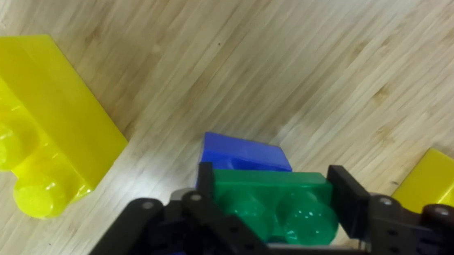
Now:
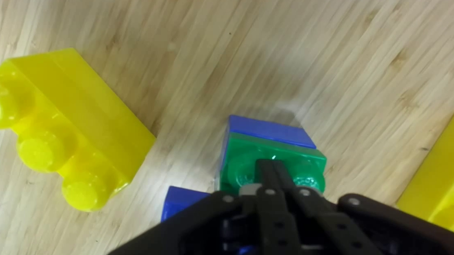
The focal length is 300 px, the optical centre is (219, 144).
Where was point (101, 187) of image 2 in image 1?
[59, 193]
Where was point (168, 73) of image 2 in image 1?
[149, 76]
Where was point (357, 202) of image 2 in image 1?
on the gripper
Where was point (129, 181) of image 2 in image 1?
[92, 188]
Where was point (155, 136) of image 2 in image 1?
[127, 139]
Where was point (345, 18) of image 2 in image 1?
[335, 46]
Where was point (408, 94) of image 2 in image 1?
[386, 128]
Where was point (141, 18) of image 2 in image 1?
[127, 14]
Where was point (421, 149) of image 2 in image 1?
[392, 183]
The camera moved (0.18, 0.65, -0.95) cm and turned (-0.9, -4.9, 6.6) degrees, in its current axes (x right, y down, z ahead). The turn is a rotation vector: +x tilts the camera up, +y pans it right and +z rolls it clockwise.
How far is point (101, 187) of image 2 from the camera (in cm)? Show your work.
In image 1: (59, 193)
Lens distortion: small
With the camera's turn undone = (59, 193) rotated by (0.9, 4.9, -6.6) degrees = (97, 202)
Disparity in y = 202 - 187 = 15 px
Pixels from centre = 202 - 144 = 58 px
Depth = (focal length · move down - pixels from centre · move ahead) / disparity = (300 · 0.65 - 58 · (-0.95)) / 15 = (195 - (-55.1)) / 15 = 250.1 / 15 = 16.7 cm
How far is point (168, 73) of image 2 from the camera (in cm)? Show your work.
In image 1: (149, 76)
Lens distortion: small
With the camera's turn undone = (149, 76) rotated by (0.9, 4.9, -6.6) degrees = (168, 79)
Disparity in y = 79 - 73 = 6 px, too small to triangulate
Depth ≈ 22.9 cm
